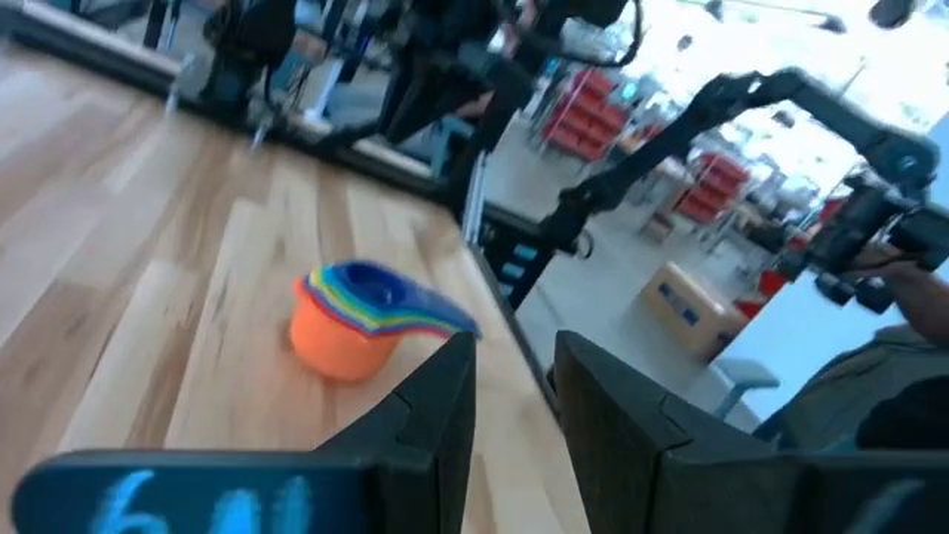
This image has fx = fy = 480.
Tell me the horizontal and vertical moves to align the end effector with the orange cup at (347, 355). Use cm.
Move 10.5 cm to the left and 12.0 cm down.

How far does the hand need to go straight ahead to be even with the orange cup at (347, 355)? Use cm.
About 20.8 cm.

